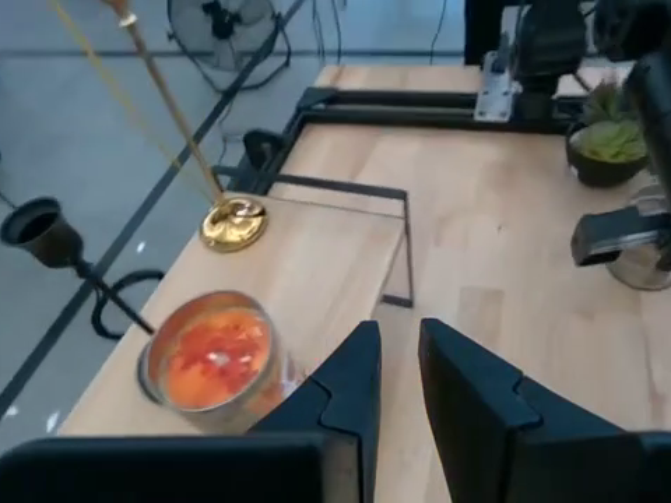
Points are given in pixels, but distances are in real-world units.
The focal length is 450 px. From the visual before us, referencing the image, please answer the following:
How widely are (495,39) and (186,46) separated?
7.150ft

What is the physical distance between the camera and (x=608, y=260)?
31.1cm

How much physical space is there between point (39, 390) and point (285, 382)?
167.3 cm

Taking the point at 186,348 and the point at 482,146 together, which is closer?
the point at 186,348

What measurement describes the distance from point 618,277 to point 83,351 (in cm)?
169.1

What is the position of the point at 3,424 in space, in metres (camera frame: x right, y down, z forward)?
(-1.089, 0.567, 1.504)

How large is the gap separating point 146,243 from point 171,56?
164.3cm

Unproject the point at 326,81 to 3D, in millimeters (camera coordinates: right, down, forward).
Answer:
(-16, -315, 842)

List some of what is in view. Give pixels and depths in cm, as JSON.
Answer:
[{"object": "black holder", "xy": [41, 229], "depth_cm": 23.9}]

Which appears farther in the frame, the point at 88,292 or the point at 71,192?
the point at 71,192

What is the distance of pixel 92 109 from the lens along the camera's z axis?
8.818 feet

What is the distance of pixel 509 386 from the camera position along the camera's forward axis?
6.9 cm

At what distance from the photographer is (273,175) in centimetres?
69.0

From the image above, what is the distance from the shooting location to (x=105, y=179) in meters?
2.226

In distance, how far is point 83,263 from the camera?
25.1 centimetres

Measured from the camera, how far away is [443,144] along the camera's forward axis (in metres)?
0.681

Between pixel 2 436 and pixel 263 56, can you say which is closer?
pixel 2 436

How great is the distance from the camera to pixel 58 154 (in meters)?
2.450
